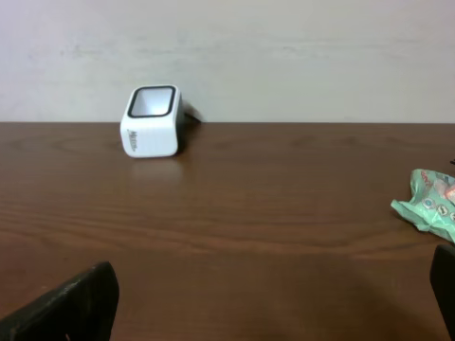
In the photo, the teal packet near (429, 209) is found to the right of the gripper.
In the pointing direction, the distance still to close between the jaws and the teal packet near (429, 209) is 21.4 cm.
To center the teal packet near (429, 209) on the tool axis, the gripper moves 17.7 cm right and 10.7 cm down.
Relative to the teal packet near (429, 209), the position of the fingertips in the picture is lower.
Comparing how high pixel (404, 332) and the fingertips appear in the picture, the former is lower.
